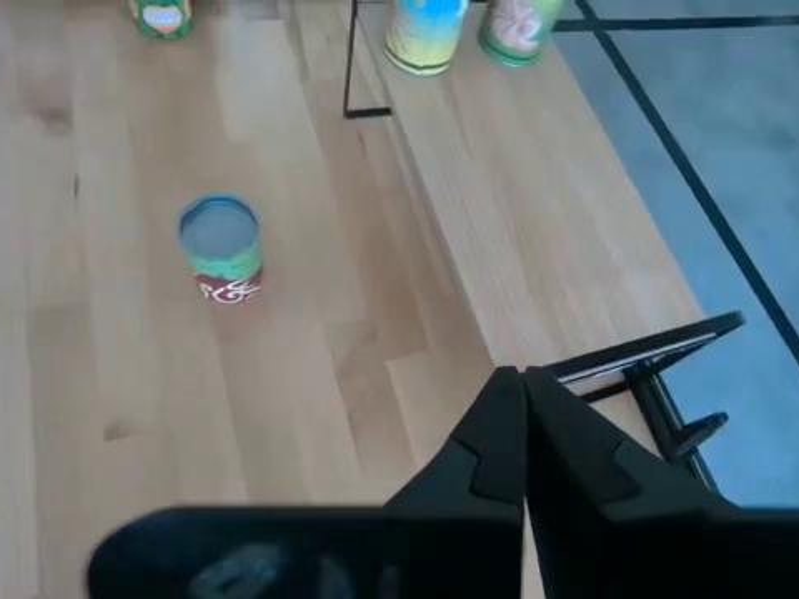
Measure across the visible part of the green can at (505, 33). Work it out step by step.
Physical span ~ 6.7 cm
Endpoints: (480, 33), (550, 33)
Span in the image = 550 - 480 = 70 px
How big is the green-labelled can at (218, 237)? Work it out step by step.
Physical span ~ 9.4 cm
Endpoints: (216, 196), (223, 301)
Span in the image = sqrt((223 - 216)**2 + (301 - 196)**2) = 105 px
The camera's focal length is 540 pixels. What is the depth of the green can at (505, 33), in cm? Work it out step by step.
Distance from the camera = focal length * physical span / span in the image = 540 * 6.7 / 70 = 51.7 cm
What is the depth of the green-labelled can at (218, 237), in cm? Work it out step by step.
Distance from the camera = focal length * physical span / span in the image = 540 * 9.4 / 105 = 48.3 cm
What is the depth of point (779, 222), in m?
2.077
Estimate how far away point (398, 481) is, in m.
0.467
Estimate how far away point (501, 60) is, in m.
0.522
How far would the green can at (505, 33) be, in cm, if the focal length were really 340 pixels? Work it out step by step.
Distance from the camera = focal length * physical span / span in the image = 340 * 6.7 / 70 = 32.5 cm
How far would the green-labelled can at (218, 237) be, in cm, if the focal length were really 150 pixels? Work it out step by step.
Distance from the camera = focal length * physical span / span in the image = 150 * 9.4 / 105 = 13.4 cm
